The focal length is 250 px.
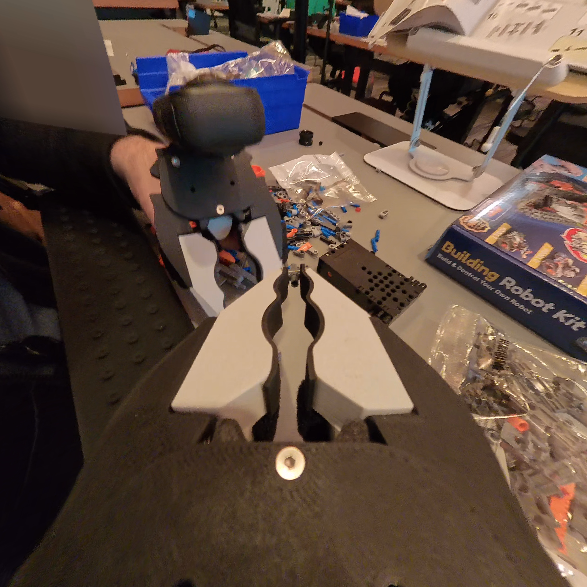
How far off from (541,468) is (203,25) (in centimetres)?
171.9

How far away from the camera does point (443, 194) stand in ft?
1.377

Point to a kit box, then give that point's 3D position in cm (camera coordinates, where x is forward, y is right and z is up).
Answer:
(514, 254), at (25.1, 22.5, 4.0)

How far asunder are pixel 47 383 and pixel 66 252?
145 millimetres

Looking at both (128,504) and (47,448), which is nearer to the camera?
(128,504)

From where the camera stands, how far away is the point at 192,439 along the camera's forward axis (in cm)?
5.7

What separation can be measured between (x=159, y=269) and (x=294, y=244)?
0.542 ft

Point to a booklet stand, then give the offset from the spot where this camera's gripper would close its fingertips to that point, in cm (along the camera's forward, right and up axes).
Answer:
[422, 164], offset (31.3, 24.4, 22.8)

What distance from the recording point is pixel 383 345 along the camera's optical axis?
82mm

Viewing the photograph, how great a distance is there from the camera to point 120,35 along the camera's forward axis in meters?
0.997

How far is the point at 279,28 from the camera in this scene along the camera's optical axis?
6.831 ft

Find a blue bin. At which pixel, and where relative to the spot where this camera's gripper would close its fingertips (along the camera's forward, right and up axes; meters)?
[279,92], offset (0.334, -0.028, 0.383)

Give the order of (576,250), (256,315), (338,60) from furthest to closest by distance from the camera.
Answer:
(338,60), (576,250), (256,315)

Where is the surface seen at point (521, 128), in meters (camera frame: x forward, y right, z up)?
(2.490, 2.304, 1.671)

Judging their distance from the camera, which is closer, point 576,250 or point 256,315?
point 256,315

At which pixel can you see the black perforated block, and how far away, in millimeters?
[372,285], 262 millimeters

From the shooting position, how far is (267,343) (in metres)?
0.083

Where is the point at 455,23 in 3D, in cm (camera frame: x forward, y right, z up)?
(31.8, 20.9, 34.8)

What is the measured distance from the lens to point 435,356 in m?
0.212

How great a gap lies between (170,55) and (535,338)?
2.538 ft

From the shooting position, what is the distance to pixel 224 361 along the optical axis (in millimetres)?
76
